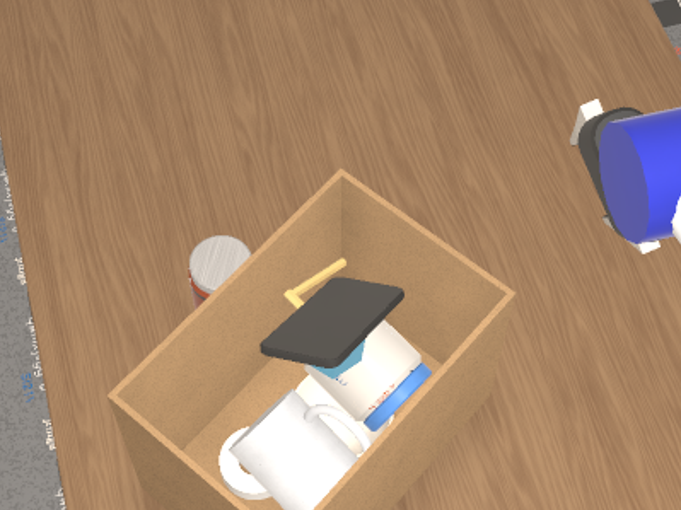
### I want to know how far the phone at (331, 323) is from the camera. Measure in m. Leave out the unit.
1.11

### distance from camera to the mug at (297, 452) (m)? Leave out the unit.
1.17

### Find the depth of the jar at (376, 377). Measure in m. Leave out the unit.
1.19

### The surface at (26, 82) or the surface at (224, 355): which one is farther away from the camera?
surface at (26, 82)

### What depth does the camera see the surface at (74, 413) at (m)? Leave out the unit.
1.30

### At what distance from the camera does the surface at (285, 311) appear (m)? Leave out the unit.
1.28

